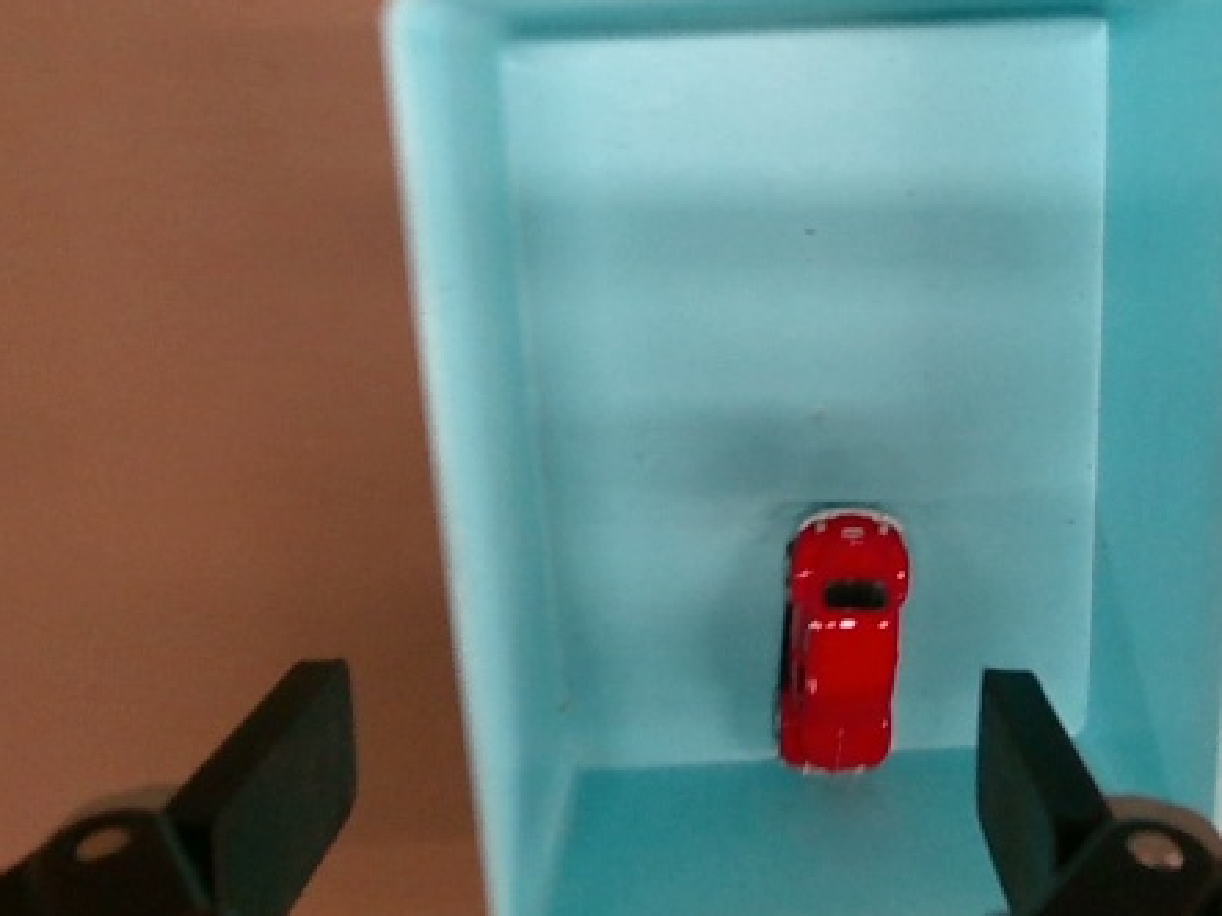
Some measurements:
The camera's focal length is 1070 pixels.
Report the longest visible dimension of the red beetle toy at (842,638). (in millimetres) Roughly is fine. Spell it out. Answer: one hundred two millimetres
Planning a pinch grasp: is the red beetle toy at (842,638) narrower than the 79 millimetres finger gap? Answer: yep
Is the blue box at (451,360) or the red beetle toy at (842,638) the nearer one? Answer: the blue box
